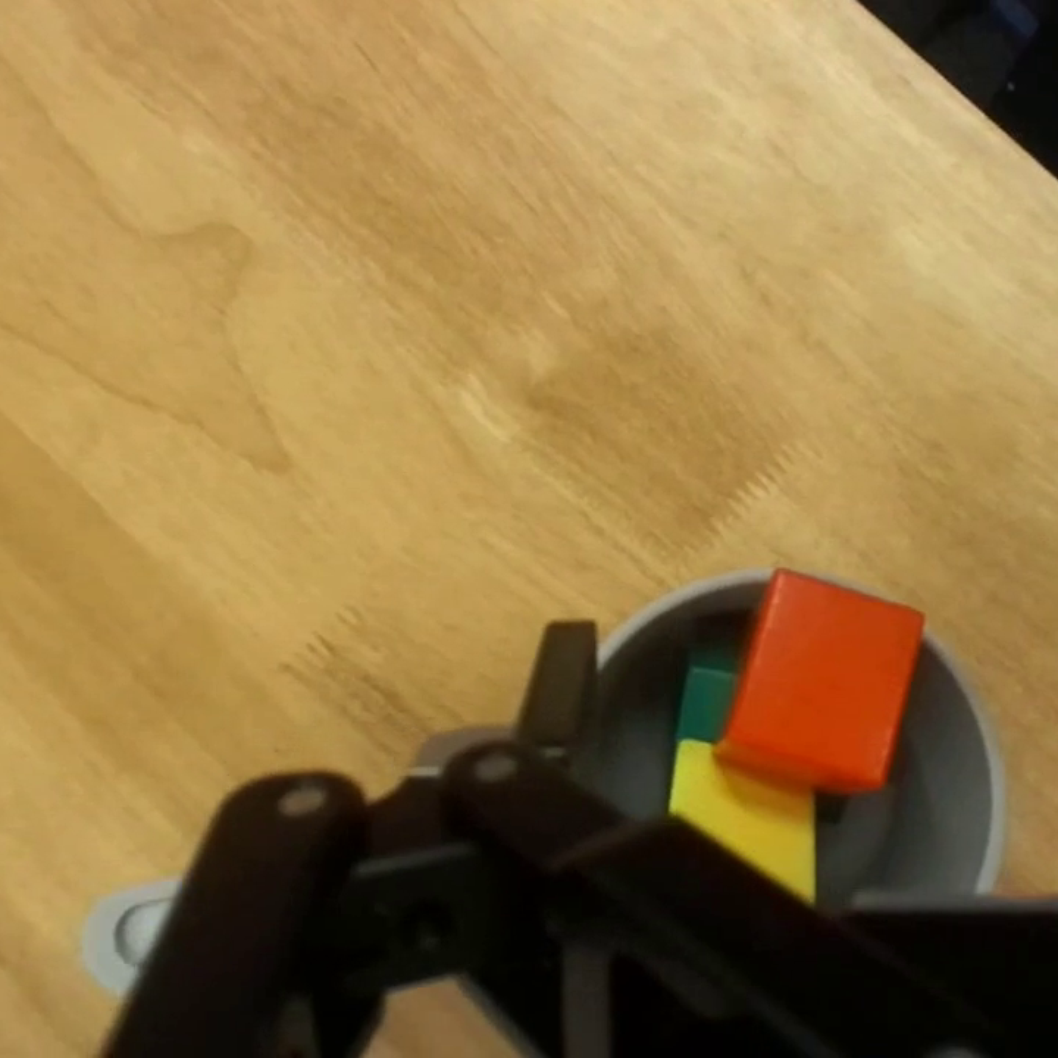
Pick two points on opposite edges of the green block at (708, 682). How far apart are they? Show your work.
Physical span: about 2.1 cm
Opposite edges: (697, 741), (717, 643)
Apparent span = sqrt((717 - 697)^2 + (741 - 643)^2) = 100 px
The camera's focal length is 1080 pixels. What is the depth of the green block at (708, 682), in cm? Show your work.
Distance from the camera = focal length * physical span / apparent span = 1080 * 2.1 / 100 = 22.7 cm
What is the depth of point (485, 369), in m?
0.265
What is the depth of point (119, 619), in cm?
25.4
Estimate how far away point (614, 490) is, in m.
0.263
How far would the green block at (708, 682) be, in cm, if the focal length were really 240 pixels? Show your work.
Distance from the camera = focal length * physical span / apparent span = 240 * 2.1 / 100 = 5.0 cm
